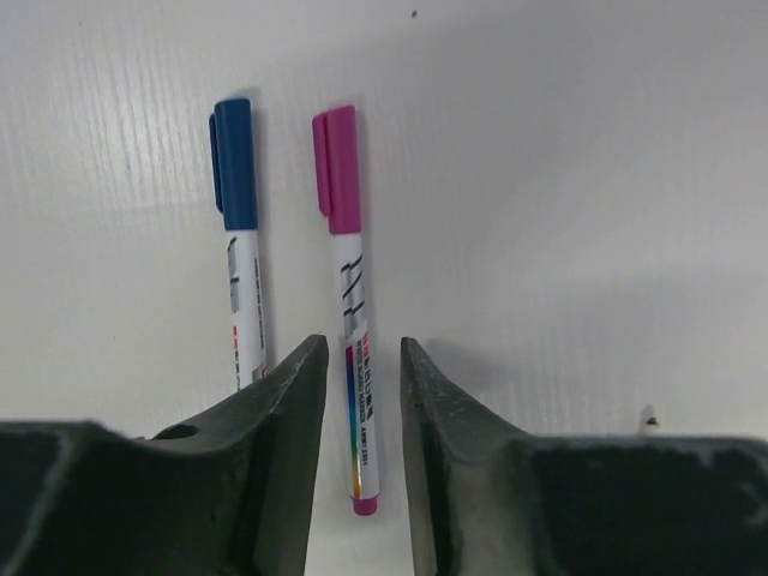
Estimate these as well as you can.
The gripper backs away from the blue-capped pen seen at (231, 119) by moving to the right.
On the horizontal axis of the image, the gripper is positioned relative to the magenta-capped pen seen at (334, 129) on the right.
